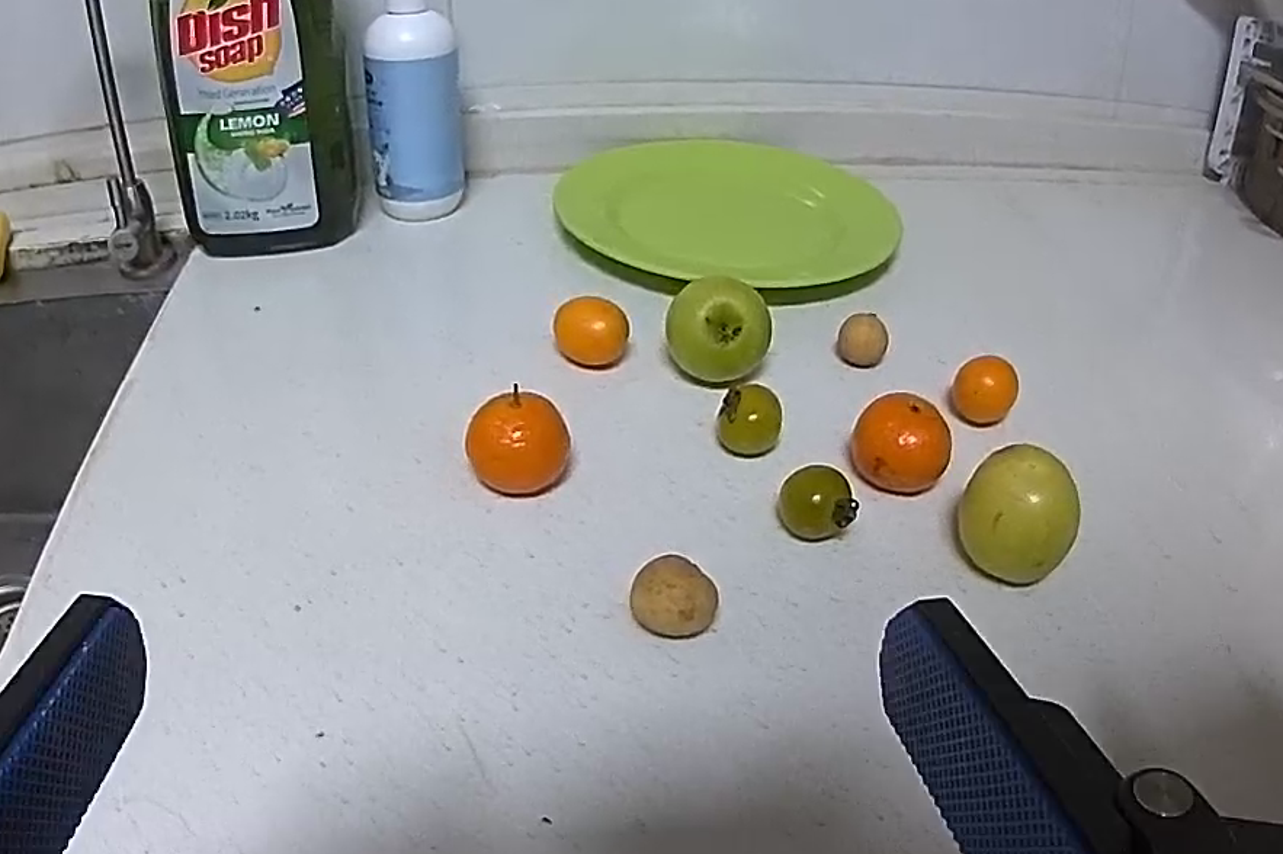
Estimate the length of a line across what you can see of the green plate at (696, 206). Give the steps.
Physical span ≈ 22.2 cm
Opposite edges: (556, 192), (900, 233)
Span in pixels = √((900 - 556)² + (233 - 192)²) = 346 px
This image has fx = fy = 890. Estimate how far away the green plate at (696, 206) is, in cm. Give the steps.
Depth = focal length × physical span / span in pixels = 890 × 22.2 / 346 = 57.1 cm
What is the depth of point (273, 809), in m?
0.237
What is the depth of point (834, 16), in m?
0.614
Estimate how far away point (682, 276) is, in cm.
47.3
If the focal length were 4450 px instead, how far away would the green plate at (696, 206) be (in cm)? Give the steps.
Depth = focal length × physical span / span in pixels = 4450 × 22.2 / 346 = 285.5 cm
